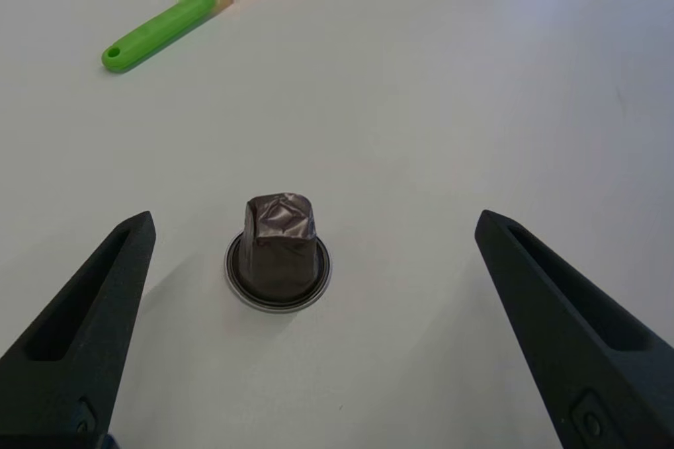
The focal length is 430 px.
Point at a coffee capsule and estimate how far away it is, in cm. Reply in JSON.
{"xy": [278, 259], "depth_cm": 12.9}
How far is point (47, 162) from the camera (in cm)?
17.6
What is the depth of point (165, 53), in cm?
22.5
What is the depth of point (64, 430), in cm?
6.5
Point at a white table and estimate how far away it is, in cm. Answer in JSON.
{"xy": [454, 99], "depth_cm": 20.7}
